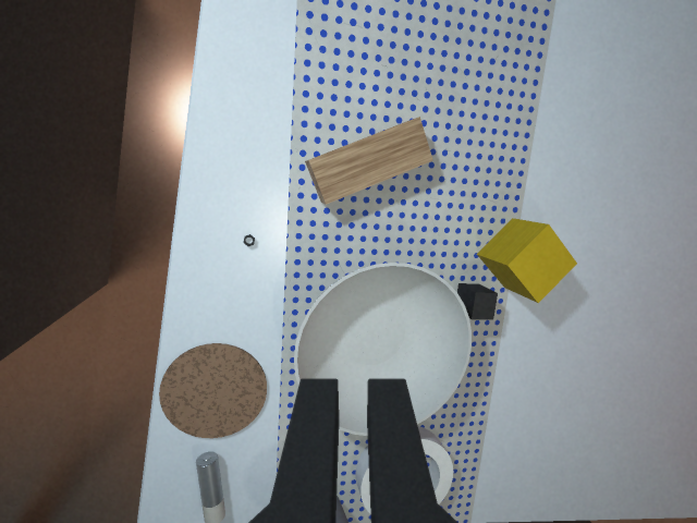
Which is nearest the camera out of the nut @ (246, 236) and the bowl @ (386, 338)?
nut

Please estimate how far the nut @ (246, 236) lies from the cube @ (527, 258). Answer in mm. Just the number.
264

Find the distance between the battery @ (210, 487) and the spot at pixel (272, 129). Answer in mm. Just the number.
350

what is distance of the spot at pixel (228, 159) to the camera
Answer in mm. Just the number.
343

